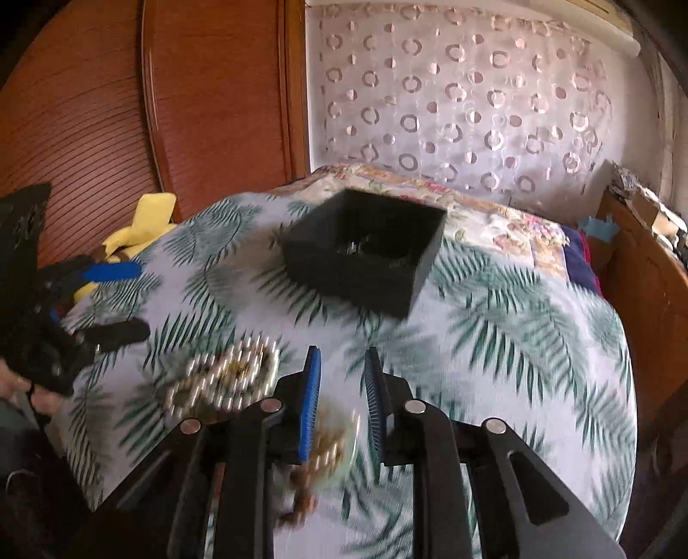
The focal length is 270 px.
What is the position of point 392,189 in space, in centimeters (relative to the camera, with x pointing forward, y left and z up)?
(119.4, -24.0, 47.9)

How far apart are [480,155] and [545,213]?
657 millimetres

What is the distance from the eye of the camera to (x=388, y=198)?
0.942ft

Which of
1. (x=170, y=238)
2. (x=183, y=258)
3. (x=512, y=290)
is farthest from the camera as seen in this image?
(x=170, y=238)

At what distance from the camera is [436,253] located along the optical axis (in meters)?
0.25

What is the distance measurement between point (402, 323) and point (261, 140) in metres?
1.18

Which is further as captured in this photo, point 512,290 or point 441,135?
point 441,135

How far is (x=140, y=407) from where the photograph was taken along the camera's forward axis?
15.5 cm

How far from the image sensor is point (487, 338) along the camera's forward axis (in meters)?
0.20

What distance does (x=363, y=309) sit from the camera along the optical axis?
235mm

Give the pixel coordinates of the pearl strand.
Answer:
[224,374]

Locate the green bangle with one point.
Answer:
(344,447)

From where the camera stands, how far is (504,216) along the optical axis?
1.02 meters

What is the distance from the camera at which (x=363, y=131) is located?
1.84 m

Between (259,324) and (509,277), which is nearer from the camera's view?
(259,324)

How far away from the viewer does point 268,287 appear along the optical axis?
0.26 metres

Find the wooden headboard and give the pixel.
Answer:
[651, 315]

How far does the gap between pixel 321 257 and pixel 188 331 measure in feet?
0.47

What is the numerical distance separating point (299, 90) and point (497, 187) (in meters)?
1.73

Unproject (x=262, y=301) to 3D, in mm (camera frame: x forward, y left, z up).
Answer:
(246, 77, -11)
